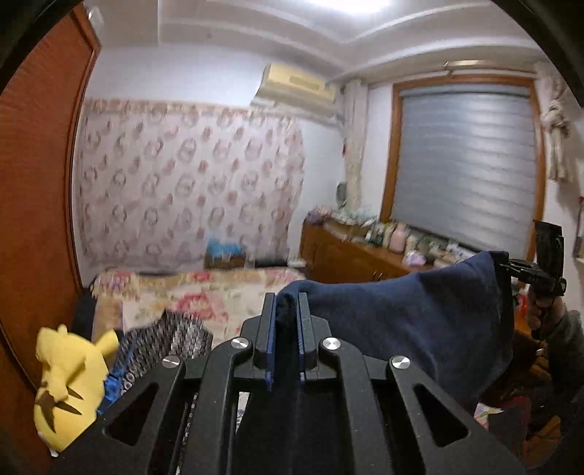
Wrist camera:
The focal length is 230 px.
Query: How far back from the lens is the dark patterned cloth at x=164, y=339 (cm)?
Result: 37.3cm.
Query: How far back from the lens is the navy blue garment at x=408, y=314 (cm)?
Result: 14.1cm.
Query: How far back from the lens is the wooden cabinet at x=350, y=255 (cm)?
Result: 183.2cm.
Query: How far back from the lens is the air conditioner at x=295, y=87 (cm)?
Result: 173.6cm.
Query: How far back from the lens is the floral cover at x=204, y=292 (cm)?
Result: 122.3cm.
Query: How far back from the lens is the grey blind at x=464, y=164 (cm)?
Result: 126.9cm.
